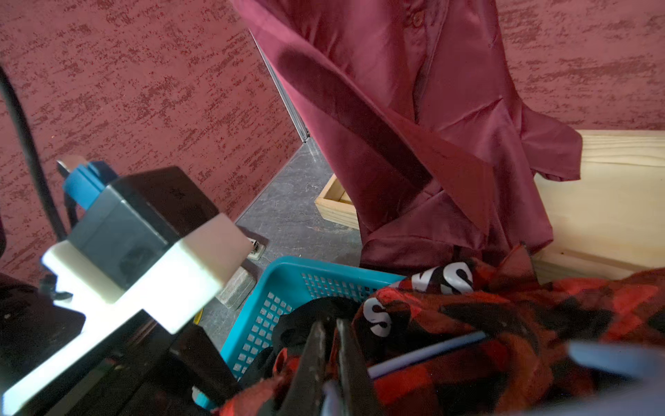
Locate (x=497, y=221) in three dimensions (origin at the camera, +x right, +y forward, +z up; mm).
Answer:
(206, 283, -21)

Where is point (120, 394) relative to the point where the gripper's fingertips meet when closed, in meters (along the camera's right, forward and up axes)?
(-0.087, 0.002, -0.024)

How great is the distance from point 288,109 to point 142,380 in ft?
2.459

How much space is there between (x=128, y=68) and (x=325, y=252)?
510mm

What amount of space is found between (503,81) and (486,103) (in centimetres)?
5.8

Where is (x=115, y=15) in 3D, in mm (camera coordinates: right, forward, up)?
(-391, 426, 320)

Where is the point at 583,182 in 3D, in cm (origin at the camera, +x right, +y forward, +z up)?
(39.2, 35.7, 3.0)

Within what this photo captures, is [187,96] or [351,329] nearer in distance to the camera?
[351,329]

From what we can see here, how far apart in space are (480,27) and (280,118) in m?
0.576

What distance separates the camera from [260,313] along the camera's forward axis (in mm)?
317

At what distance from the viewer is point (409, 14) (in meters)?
0.233

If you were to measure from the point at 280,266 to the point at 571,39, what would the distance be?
1.662ft

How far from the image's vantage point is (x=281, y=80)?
0.120 meters

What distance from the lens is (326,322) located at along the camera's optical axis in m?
0.266

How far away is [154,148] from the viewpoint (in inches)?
20.23

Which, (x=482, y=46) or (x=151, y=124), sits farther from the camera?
(x=151, y=124)

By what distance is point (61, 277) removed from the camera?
3.48 inches

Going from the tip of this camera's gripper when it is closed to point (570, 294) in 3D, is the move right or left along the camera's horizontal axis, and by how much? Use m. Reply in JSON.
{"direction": "right", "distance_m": 0.166}

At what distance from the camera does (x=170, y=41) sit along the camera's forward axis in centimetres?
49.5

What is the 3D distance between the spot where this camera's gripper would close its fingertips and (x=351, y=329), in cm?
1.0

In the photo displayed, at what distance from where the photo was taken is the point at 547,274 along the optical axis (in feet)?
0.921

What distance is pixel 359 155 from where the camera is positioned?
17.6 cm

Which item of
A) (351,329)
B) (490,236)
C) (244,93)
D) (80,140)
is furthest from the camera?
(244,93)

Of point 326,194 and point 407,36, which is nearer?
point 407,36

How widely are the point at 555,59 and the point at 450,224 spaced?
0.320 metres

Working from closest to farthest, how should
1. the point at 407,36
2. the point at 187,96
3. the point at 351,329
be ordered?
the point at 351,329 < the point at 407,36 < the point at 187,96

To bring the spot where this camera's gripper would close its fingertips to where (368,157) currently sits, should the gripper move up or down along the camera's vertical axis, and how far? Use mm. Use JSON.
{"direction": "up", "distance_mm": 84}
